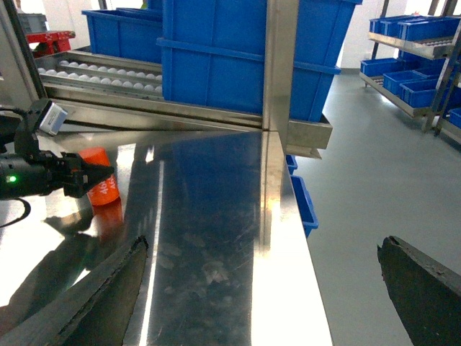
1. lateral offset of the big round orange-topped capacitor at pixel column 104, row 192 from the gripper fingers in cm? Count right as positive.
-21.9
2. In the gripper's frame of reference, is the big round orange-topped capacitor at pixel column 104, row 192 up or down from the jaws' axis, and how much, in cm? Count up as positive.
-17.3
